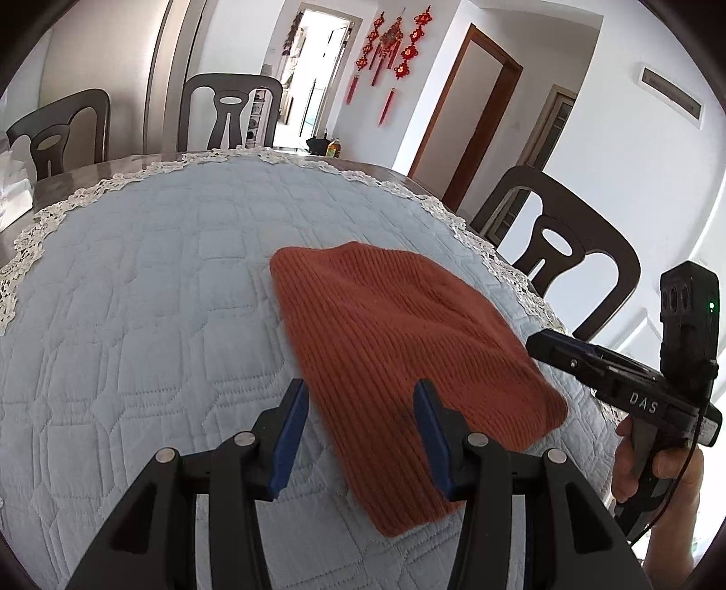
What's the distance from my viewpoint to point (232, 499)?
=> About 5.1 cm
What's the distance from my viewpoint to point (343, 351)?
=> About 14.9 cm
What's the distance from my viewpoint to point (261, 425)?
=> About 8.4 cm
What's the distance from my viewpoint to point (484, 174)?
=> About 253.0 cm
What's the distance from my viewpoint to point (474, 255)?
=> About 39.1 cm
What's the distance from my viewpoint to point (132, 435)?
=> About 10.4 cm
